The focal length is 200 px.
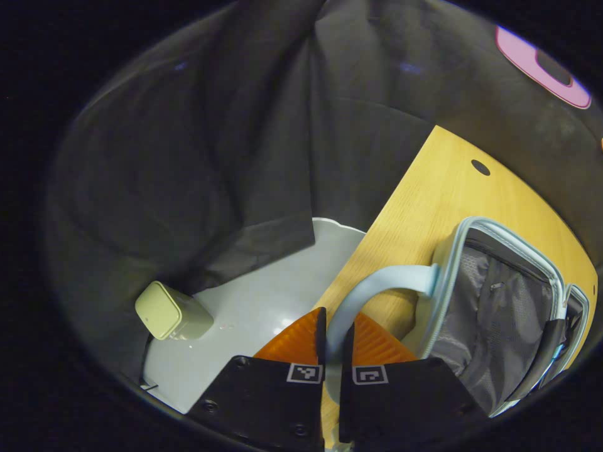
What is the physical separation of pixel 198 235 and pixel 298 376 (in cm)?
57.0

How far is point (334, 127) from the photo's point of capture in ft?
1.793

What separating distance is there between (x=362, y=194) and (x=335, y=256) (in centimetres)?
33.3

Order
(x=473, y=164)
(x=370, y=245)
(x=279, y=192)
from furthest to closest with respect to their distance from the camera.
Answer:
(x=279, y=192) → (x=473, y=164) → (x=370, y=245)

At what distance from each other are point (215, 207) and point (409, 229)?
19.38 inches

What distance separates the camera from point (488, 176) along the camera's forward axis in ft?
0.930

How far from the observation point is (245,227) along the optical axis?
0.677m

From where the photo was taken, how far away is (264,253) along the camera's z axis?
0.789 metres

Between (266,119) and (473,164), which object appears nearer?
(473,164)

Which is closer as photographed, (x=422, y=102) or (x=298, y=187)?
(x=422, y=102)

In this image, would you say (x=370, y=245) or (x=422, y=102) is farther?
(x=422, y=102)

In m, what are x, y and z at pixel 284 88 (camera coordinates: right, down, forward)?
(-0.064, -0.382, 0.385)

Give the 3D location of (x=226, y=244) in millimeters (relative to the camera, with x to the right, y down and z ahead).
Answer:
(-267, 71, 672)

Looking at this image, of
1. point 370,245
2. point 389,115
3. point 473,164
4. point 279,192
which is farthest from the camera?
point 279,192

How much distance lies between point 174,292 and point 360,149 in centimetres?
80.6

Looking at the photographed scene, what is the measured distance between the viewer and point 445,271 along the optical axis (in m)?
0.117

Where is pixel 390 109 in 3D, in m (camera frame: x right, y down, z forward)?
(0.212, -0.350, 0.402)

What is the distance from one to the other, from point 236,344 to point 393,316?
70.6cm

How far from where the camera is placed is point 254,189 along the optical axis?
0.588 m

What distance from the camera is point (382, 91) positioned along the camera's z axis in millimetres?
370

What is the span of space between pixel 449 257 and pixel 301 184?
58.5 cm

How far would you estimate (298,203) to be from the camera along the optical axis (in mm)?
716

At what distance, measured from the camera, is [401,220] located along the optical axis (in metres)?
0.217
